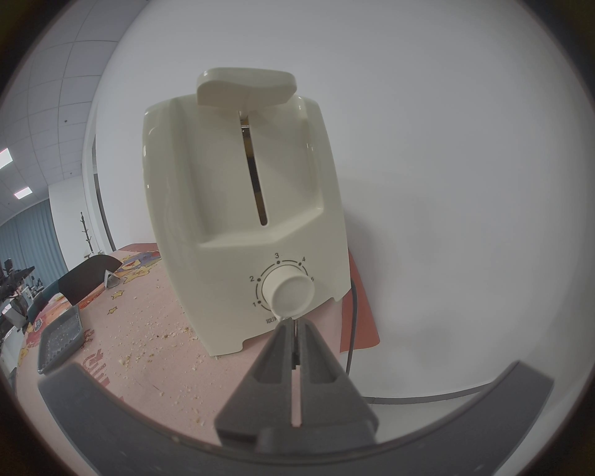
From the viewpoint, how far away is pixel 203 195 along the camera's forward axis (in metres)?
0.070

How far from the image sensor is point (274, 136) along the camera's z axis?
78mm

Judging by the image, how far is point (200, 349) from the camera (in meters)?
0.095

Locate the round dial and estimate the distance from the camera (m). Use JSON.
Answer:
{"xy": [285, 292], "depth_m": 0.081}

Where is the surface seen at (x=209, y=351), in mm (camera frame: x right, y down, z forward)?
(-59, 76, 86)

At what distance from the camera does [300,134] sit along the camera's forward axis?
3.40 inches

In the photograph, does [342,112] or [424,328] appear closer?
[342,112]

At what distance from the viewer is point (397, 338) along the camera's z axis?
306 millimetres

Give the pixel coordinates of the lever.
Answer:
[246,87]

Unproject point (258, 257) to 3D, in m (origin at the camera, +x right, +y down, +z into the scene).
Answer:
(-0.021, 0.011, 0.084)

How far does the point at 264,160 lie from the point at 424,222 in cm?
26.2

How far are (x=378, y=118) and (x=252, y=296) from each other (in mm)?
275

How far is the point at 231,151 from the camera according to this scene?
0.069 meters

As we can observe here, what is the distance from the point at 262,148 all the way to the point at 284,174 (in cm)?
1.8

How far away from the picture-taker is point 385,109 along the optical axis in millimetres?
181

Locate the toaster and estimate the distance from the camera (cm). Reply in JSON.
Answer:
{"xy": [242, 205], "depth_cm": 7.9}

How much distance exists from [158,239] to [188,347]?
93 mm

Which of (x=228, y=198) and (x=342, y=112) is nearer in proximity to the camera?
(x=228, y=198)

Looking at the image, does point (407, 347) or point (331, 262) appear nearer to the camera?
point (331, 262)

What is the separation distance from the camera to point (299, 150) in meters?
0.087
